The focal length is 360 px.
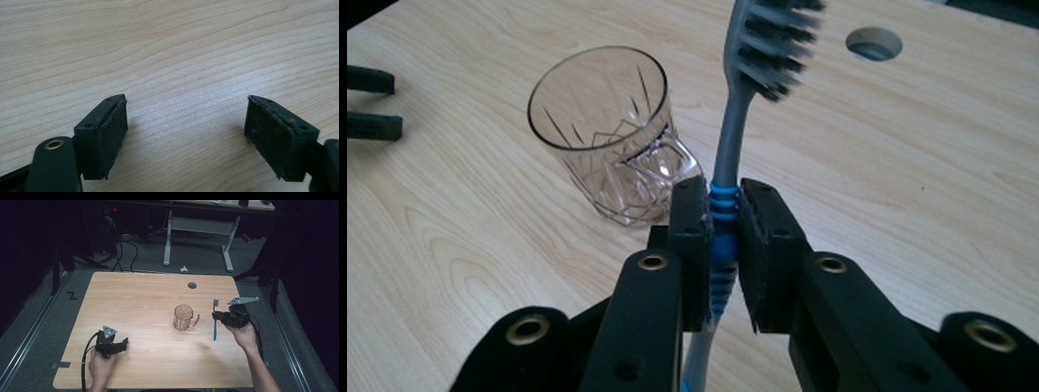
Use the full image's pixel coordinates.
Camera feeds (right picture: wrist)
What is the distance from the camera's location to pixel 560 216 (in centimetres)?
27.3

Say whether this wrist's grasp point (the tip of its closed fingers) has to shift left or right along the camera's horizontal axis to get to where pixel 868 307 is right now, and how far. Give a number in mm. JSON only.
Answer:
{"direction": "right", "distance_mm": 21}

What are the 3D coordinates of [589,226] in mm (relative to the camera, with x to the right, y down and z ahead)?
(-77, 23, 265)

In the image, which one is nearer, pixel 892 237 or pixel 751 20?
pixel 751 20

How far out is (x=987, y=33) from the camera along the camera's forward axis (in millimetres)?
321

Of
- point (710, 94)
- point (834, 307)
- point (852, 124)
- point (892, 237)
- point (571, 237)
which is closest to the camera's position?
point (834, 307)

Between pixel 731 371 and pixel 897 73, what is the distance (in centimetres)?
28.3

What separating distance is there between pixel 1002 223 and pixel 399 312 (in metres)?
0.41

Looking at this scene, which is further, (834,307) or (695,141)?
(695,141)

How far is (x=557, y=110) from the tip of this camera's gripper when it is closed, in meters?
0.15

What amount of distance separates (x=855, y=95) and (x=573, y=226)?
25.6 centimetres

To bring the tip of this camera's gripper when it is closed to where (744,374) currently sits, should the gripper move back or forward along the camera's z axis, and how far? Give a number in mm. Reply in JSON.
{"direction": "forward", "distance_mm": 93}

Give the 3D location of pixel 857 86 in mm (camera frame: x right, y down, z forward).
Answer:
(143, -95, 307)

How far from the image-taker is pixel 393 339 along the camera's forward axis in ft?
0.78

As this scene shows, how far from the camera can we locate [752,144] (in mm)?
287

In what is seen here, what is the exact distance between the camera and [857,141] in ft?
0.91

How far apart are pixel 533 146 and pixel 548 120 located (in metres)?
0.12

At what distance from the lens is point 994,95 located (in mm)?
286

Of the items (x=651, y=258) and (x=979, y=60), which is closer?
(x=651, y=258)

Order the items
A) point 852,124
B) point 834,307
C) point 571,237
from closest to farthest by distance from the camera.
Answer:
1. point 834,307
2. point 571,237
3. point 852,124

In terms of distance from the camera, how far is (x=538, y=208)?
0.28 meters

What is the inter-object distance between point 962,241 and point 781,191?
0.12 metres

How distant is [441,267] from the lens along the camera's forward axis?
262 mm

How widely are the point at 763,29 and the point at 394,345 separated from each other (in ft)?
0.98

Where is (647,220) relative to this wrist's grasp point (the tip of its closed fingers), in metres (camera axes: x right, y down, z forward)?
(-0.040, 0.010, 0.138)

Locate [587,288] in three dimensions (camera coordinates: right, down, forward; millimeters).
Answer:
(-71, 63, 241)

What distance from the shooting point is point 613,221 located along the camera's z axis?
0.26 metres
